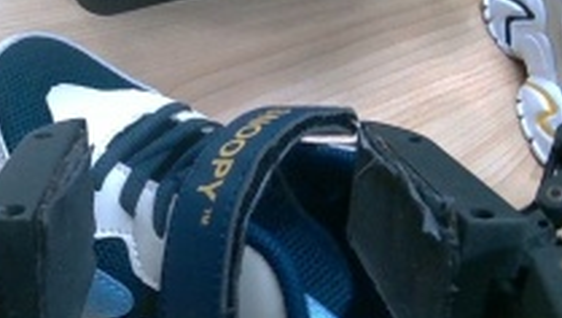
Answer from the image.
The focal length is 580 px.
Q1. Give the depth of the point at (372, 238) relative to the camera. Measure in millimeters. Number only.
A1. 109

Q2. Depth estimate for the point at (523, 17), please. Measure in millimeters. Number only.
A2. 416

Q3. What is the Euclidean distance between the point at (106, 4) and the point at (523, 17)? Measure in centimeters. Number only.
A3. 27.8

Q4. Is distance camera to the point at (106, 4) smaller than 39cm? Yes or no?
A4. Yes.

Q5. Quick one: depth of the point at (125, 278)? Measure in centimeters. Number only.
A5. 15.7

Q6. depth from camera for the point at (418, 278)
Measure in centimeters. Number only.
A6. 9.2

